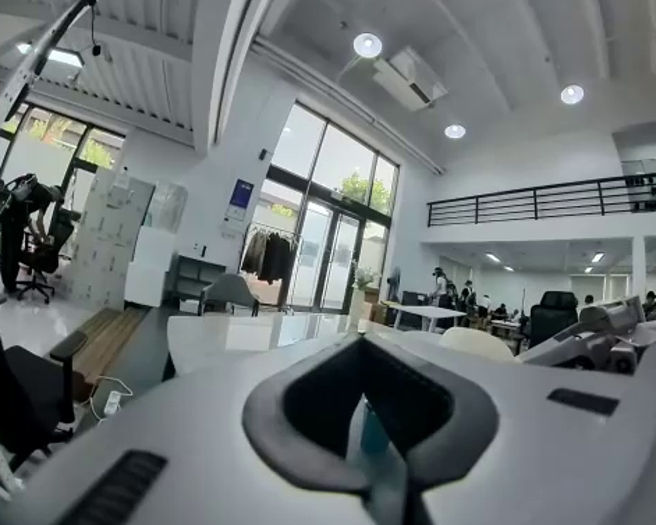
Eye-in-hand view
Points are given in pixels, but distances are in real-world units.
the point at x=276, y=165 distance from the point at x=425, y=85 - 3.40 m
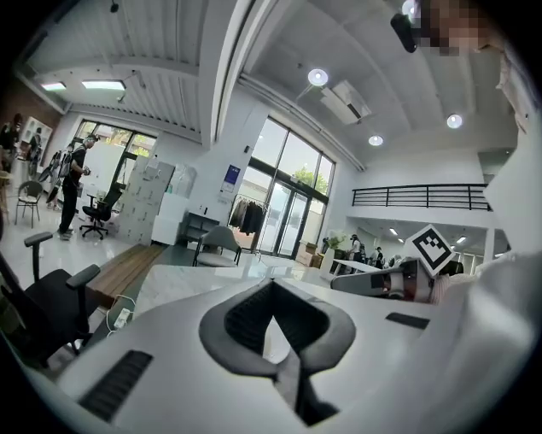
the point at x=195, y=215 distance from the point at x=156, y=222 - 0.80 m
